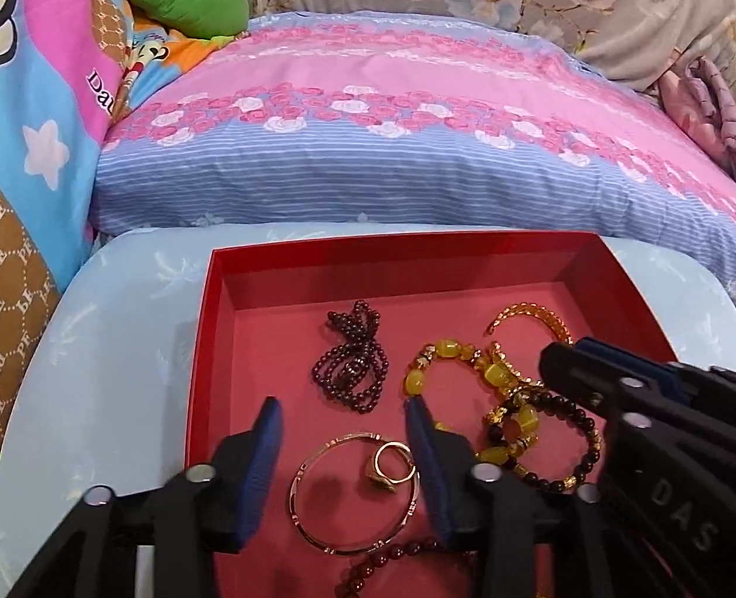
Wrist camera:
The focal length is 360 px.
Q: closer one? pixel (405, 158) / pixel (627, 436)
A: Pixel (627, 436)
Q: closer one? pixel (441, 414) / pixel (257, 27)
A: Pixel (441, 414)
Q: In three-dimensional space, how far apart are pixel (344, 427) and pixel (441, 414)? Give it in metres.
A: 0.049 m
